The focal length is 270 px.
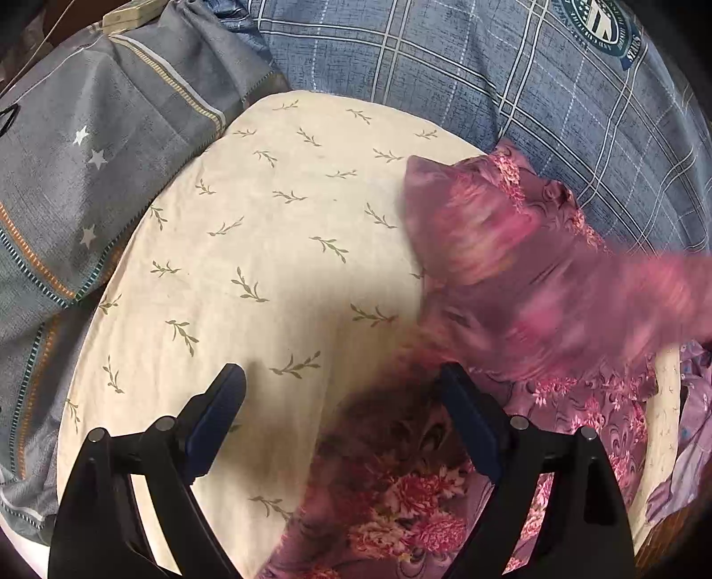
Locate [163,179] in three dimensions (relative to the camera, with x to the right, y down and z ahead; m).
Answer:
(-0.160, -0.100, 0.179)

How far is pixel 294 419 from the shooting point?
133 millimetres

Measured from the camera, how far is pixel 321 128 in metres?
0.230

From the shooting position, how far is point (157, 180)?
174 mm

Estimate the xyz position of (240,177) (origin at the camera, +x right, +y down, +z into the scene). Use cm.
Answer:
(-8.9, -9.7, 19.6)

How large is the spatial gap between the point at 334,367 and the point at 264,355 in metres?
0.039

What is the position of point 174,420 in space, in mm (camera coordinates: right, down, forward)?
(-58, 41, 70)

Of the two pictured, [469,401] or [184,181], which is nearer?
[469,401]

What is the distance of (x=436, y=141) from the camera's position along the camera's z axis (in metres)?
0.244

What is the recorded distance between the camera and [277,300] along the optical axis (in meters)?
0.157

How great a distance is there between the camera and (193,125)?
0.641 feet

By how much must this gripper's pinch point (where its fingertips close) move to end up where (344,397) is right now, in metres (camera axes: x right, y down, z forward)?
(-0.003, 0.020, 0.012)

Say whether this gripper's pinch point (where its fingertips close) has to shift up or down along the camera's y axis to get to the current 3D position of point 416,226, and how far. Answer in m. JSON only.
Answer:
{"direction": "up", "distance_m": 0.084}

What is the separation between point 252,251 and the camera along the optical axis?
0.552ft

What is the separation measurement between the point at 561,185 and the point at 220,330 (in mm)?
357

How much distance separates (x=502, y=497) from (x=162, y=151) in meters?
0.295

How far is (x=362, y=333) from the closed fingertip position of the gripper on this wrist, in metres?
0.031

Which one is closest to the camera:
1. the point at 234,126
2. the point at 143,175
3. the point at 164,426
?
the point at 164,426

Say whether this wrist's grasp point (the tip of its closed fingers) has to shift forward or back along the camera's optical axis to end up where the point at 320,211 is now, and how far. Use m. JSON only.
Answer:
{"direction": "forward", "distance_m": 0.060}

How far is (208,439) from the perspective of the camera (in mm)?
74

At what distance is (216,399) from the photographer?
8.5 centimetres

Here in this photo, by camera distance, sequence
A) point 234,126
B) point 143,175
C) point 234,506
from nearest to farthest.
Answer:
point 234,506 < point 143,175 < point 234,126

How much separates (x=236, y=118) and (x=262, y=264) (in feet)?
0.644

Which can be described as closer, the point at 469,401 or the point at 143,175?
the point at 469,401

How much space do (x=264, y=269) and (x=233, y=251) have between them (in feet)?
0.086

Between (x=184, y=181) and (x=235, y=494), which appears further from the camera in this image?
(x=184, y=181)
